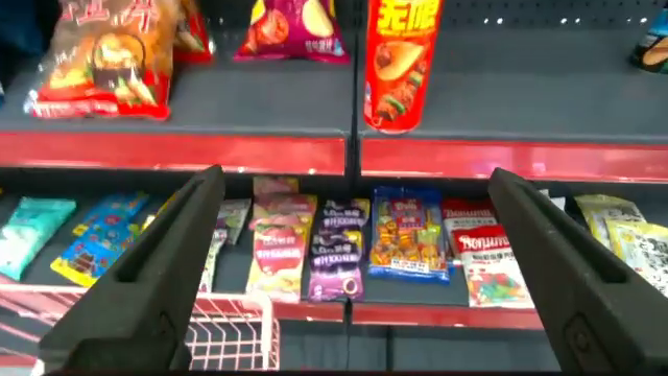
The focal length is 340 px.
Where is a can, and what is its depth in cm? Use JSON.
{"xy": [404, 20], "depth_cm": 28.3}
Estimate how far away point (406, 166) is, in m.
0.363
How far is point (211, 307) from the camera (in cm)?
49.1
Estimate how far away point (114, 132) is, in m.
0.384
